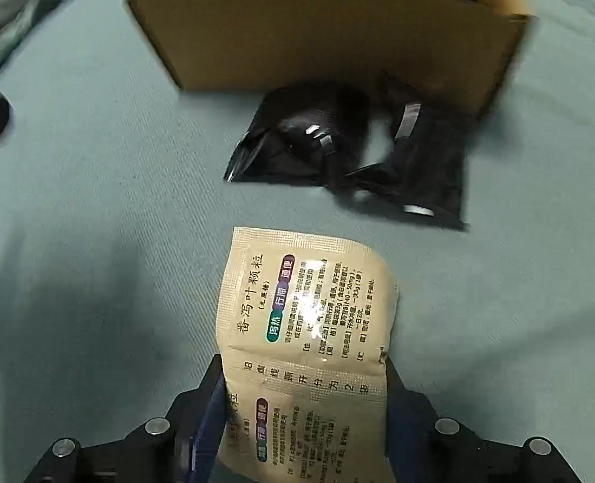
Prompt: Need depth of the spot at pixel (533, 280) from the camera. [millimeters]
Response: 106 mm

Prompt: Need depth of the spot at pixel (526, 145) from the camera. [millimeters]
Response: 128 mm

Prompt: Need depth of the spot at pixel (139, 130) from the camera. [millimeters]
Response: 153 mm

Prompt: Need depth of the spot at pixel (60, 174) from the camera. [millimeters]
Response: 152 mm

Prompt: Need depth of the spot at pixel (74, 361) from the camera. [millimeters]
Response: 113 mm

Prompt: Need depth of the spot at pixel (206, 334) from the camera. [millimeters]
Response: 113 mm

